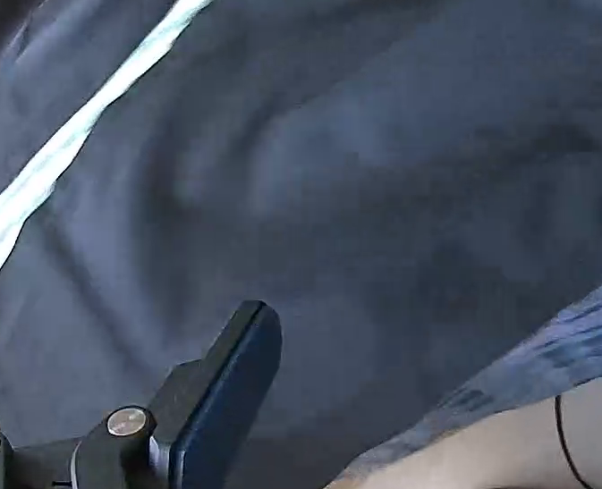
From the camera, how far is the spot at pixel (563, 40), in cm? 16.2 cm
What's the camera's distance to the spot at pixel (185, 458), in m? 0.075 m
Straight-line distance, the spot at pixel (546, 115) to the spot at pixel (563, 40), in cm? 3.0 cm
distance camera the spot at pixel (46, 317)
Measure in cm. 24.5 cm
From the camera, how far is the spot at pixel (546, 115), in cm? 16.0 cm
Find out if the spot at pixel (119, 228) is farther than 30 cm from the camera No
